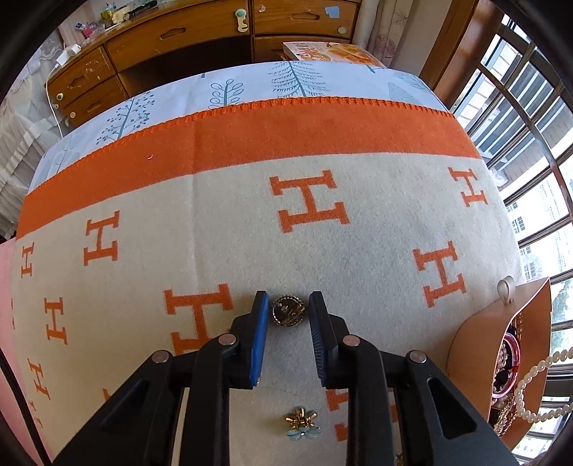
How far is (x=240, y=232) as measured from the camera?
5.56 inches

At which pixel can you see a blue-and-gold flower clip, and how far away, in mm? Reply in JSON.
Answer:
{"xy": [302, 424], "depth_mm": 103}

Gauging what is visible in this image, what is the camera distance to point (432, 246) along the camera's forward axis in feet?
0.466

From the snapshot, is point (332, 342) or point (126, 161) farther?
point (126, 161)

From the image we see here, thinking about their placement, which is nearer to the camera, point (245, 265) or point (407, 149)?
point (245, 265)

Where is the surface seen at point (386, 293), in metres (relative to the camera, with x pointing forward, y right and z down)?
(0.131, 0.066, 0.033)

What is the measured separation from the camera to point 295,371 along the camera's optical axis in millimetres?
116

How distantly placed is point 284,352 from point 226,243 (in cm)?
7.7

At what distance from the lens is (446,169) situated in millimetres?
166

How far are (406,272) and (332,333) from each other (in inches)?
3.38

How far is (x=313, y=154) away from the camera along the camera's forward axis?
16.2 centimetres

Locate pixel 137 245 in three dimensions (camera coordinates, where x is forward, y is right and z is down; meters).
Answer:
(0.136, -0.109, 0.001)

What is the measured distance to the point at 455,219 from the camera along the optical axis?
15.0cm

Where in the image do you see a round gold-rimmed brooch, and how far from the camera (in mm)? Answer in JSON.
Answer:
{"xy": [288, 312], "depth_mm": 124}

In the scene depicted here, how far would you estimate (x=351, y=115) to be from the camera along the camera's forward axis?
0.587 ft

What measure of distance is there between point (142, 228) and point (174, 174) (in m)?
0.050

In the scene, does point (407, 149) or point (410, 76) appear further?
point (410, 76)

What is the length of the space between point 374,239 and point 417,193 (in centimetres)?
6.3

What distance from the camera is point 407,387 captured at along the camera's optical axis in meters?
0.054
